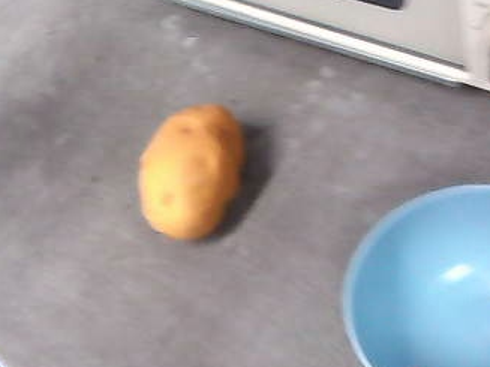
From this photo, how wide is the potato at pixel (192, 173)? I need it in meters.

0.068m

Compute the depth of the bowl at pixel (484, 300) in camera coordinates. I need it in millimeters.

369mm

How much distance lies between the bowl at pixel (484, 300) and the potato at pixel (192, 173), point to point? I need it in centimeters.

18.3cm

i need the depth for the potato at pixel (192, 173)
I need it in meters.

0.423m

